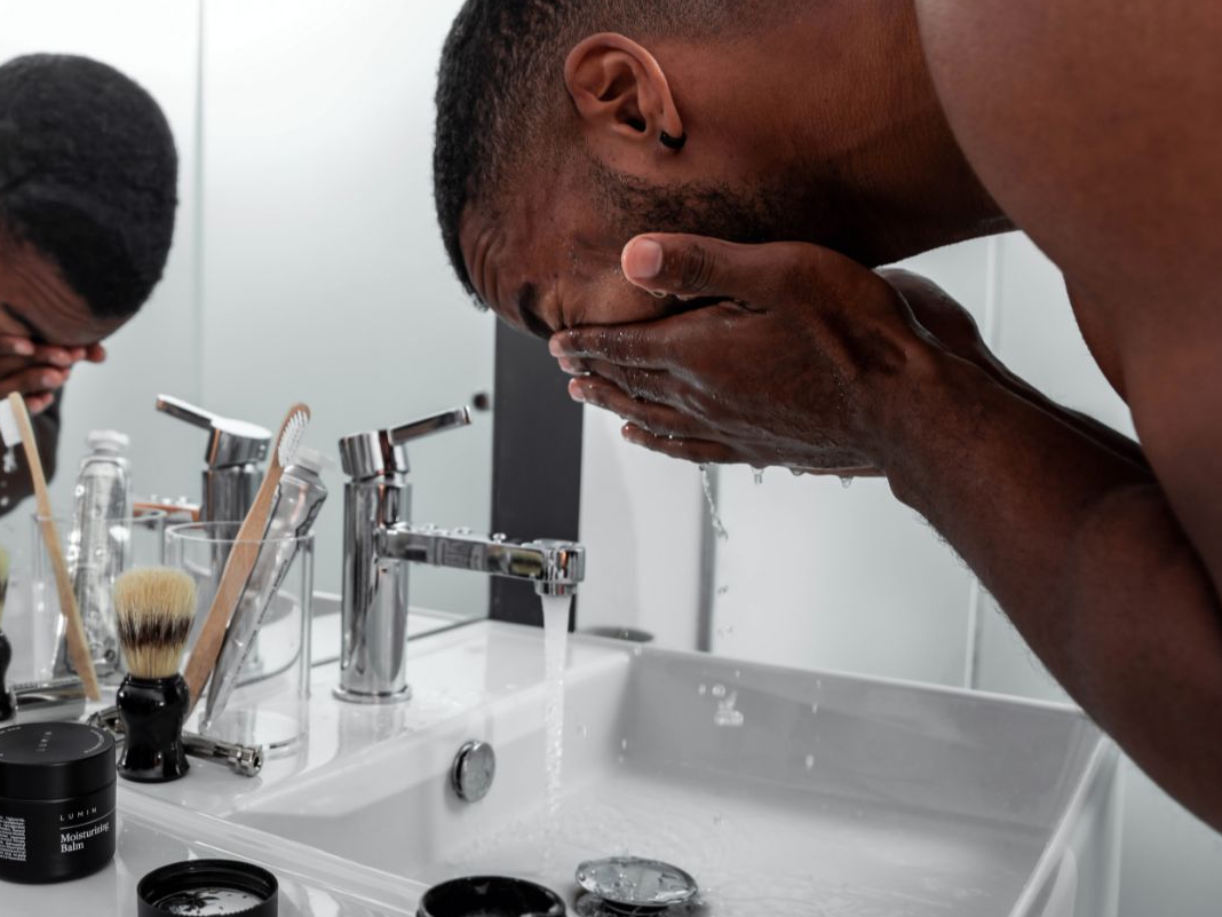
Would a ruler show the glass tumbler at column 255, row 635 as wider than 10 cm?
No.
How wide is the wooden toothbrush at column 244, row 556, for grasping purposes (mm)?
About 16 mm.
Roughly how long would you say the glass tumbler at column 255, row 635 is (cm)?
About 13.1 cm.
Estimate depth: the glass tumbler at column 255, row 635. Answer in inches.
About 39.7 in.
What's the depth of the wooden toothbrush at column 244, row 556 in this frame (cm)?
About 100.4 cm.
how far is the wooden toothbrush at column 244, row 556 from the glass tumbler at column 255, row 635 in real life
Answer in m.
About 0.044 m.
